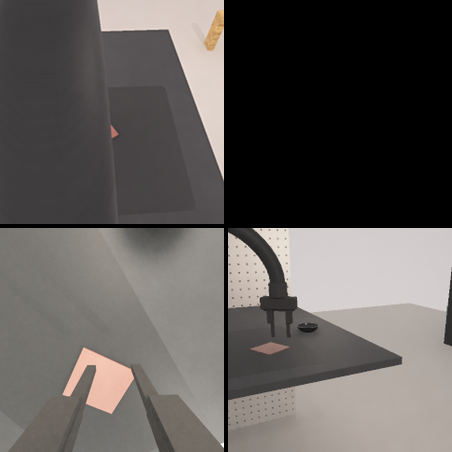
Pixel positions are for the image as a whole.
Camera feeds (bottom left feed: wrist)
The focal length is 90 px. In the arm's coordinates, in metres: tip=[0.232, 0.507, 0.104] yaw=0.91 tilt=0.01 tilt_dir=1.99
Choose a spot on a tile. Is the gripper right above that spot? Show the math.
Tile: at (104, 381)
Where the gripper would land: (113, 357)
Offset right in the image ≈ -0.017 m
Offset up in the image ≈ -0.046 m
Image right, in the arm's axes = (cos(yaw), sin(yaw)) = (cos(0.91), sin(0.91)) = (0.614, 0.790)
Image up, in the arm's axes = (-sin(yaw), cos(yaw)) = (-0.790, 0.614)
Move = offset right * image right + offset up * image up = -0.017 * (0.614, 0.790) + (-0.046) * (-0.790, 0.614) = (0.026, -0.042) m
New position = tip + move = (0.232, 0.507) + (0.026, -0.042) = (0.258, 0.465) m
Distance to move = sqrt(0.026^2 + (-0.042)^2) = 0.049 m
Lined up (within 0.02 m)? 0.049 >= 0.02, so no
